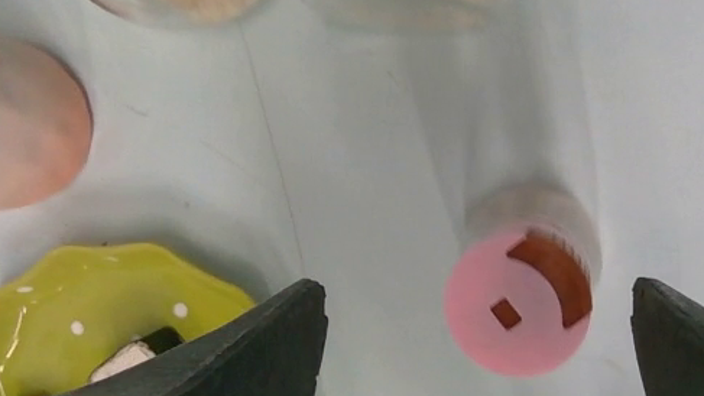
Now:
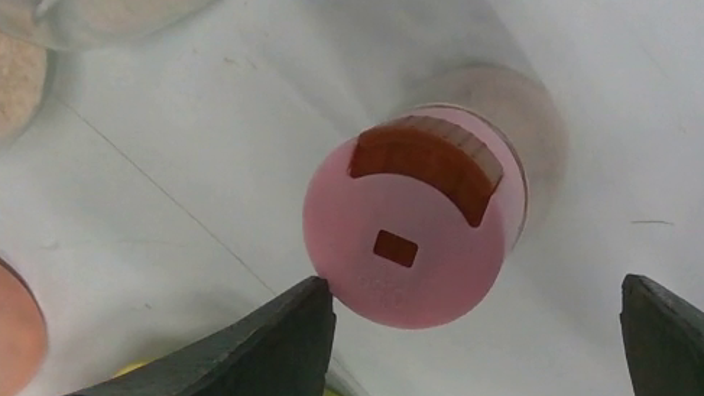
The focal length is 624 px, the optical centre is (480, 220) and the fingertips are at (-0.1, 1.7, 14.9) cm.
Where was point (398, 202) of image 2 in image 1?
[526, 286]
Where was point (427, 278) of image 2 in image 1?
[515, 342]
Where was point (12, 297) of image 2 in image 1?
[80, 129]
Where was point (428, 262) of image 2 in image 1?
[522, 333]
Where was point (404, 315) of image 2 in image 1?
[488, 358]
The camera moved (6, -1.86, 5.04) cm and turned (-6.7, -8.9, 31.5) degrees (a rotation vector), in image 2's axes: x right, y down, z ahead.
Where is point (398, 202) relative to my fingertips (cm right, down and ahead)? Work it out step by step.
In image 1: (526, 286)
Lens distortion: small
Without the rotation = (526, 286) rotated by (6.7, 8.9, -31.5) degrees = (629, 156)
Parallax in x = 629 − 398 = 231 px
Pixels from centre = 629 − 480 = 149 px
Depth = (focal length × move right − pixels from centre × move ahead) / parallax = (624 × 6 − 149 × 5.04) / 231 = (3744 − 750.96) / 231 = 2993.04 / 231 = 13.0 cm
Right of the camera = (x − centre x) × depth / focal length = (398 − 480) × 13.0 / 624 = -1.7 cm
Down from the camera = (y − centre y) × depth / focal length = (202 − 220) × 13.0 / 624 = -0.4 cm
Offset = (right, down, depth) − fingertips = (-1.7, -0.4, 13.0) − (-0.1, 1.7, 14.9) = (-1.6, -2.1, -1.9) cm
Would closing now pinch that exact spot? no
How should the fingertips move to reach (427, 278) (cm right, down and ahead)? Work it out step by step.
In image 1: (515, 342)
Lens distortion: small
Without the rotation = (515, 342) rotated by (6.7, 8.9, -31.5) degrees = (648, 210)
Parallax in x = 648 − 427 = 221 px
Pixels from centre = 648 − 480 = 168 px
Depth = (focal length × move right − pixels from centre × move ahead) / parallax = (624 × 6 − 168 × 5.04) / 221 = (3744 − 846.72) / 221 = 2897.28 / 221 = 13.1 cm
Right of the camera = (x − centre x) × depth / focal length = (427 − 480) × 13.1 / 624 = -1.1 cm
Down from the camera = (y − centre y) × depth / focal length = (278 − 220) × 13.1 / 624 = 1.2 cm
Offset = (right, down, depth) − fingertips = (-1.1, 1.2, 13.1) − (-0.1, 1.7, 14.9) = (-1.0, -0.5, -1.8) cm
Would closing now pinch that exact spot? maybe
